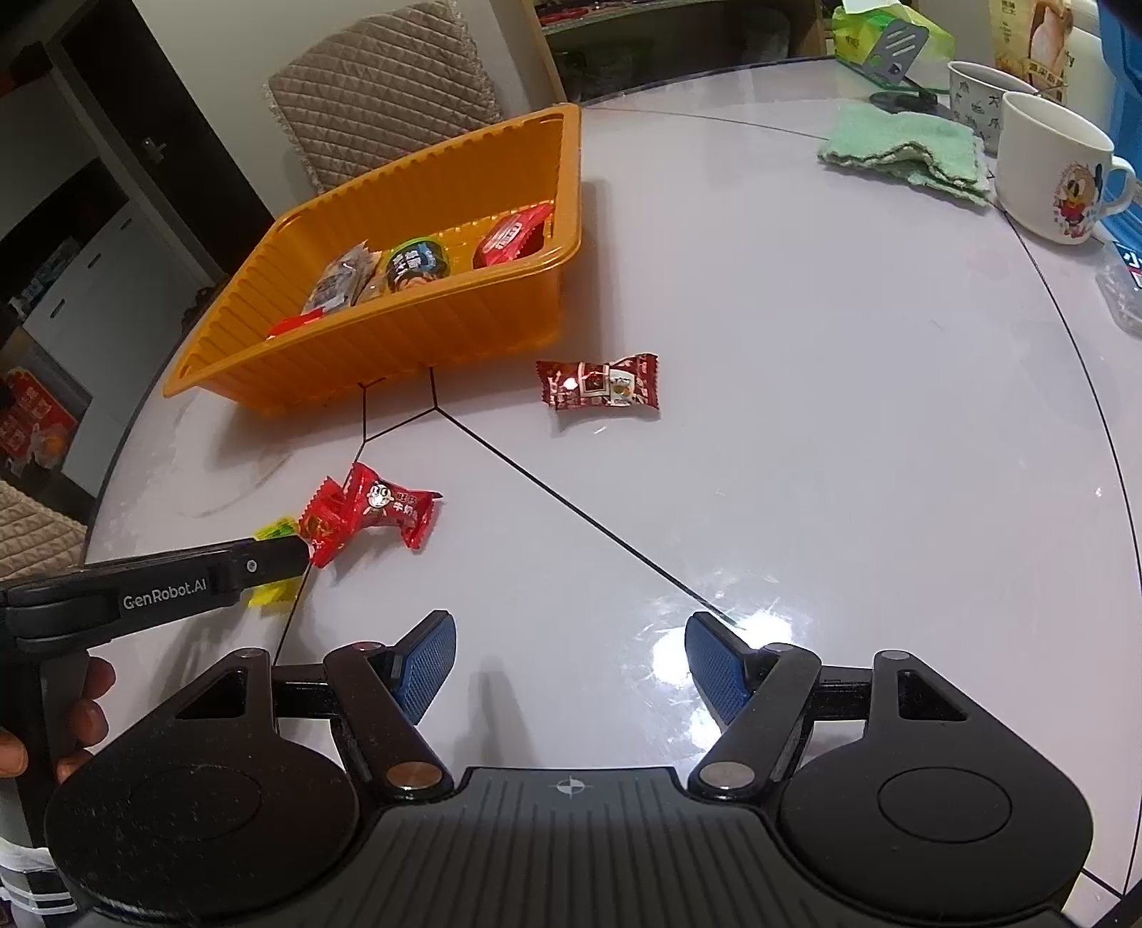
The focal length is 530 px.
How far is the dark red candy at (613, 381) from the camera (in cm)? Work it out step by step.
Real span ≈ 5.2 cm
Opposite edges: (540, 383), (657, 381)
Apparent span = √((657 − 540)² + (383 − 381)²) = 117 px
Depth = focal length × real span / apparent span = 530 × 5.2 / 117 = 23.6 cm
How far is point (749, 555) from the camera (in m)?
0.186
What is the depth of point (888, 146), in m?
0.261
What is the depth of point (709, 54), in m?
1.001
